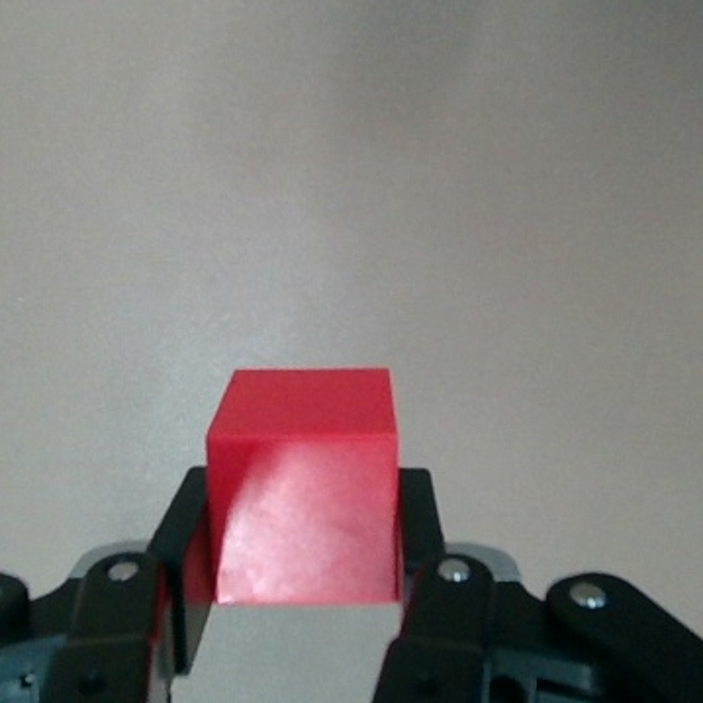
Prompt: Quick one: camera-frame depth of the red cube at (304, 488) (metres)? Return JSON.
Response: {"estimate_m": 0.137}

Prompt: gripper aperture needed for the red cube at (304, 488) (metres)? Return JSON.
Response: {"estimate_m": 0.035}

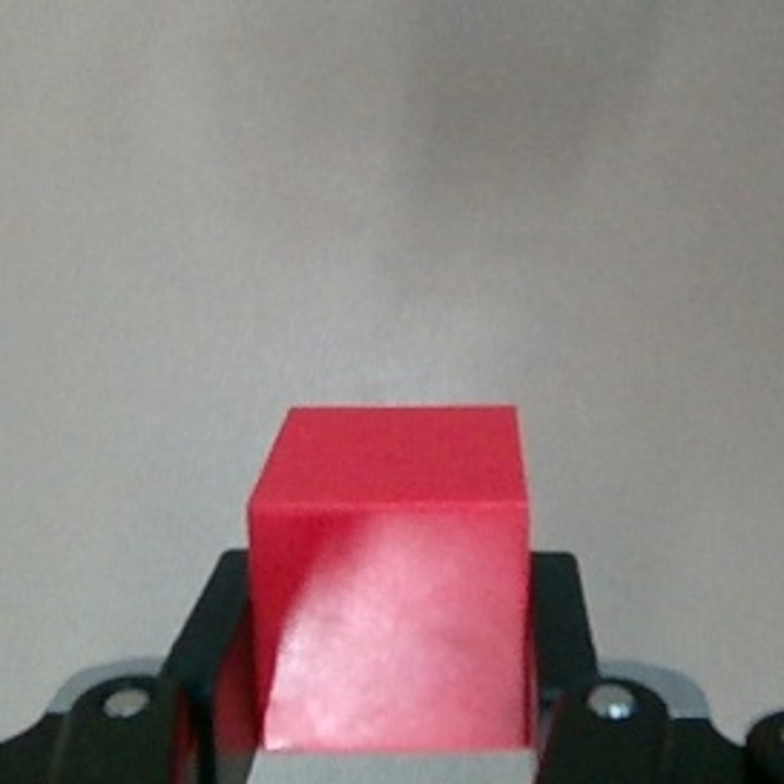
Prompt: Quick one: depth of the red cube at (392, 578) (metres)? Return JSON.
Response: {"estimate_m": 0.136}

